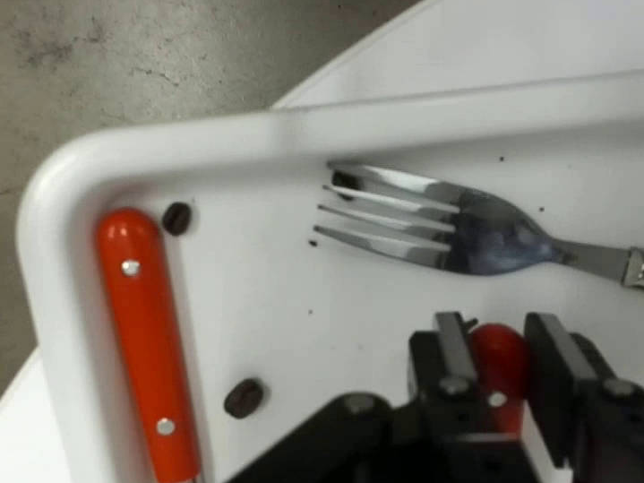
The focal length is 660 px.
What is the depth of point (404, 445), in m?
0.12
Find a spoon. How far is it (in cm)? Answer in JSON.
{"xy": [501, 367], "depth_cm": 16.1}
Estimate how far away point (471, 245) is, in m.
0.19
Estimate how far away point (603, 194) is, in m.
0.19
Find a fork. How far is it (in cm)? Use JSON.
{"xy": [502, 235], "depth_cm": 19.1}
